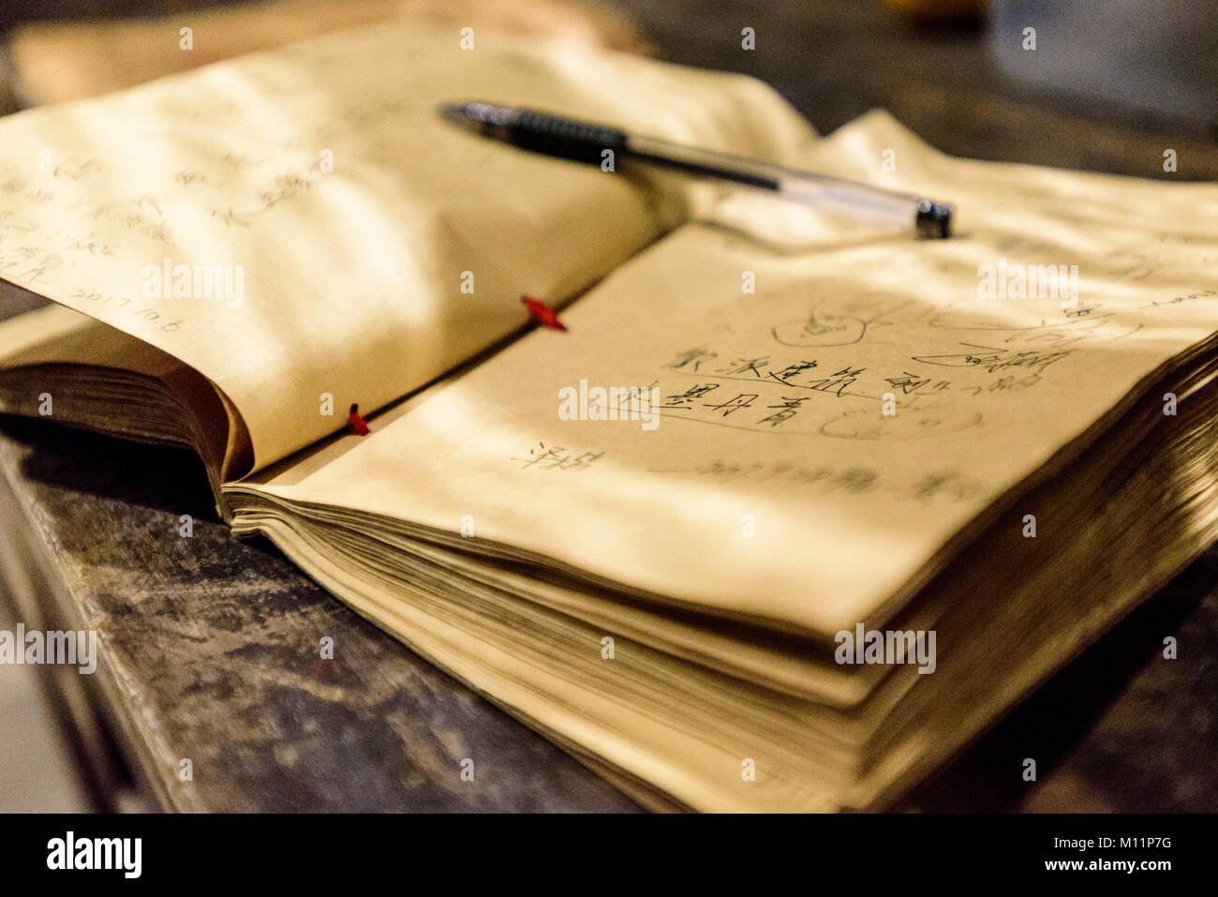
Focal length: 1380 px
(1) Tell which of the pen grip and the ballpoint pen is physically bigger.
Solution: The ballpoint pen, in real size.
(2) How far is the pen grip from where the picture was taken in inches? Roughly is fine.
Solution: The depth is 15 in.
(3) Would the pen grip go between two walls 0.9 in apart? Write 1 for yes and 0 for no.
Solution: 1
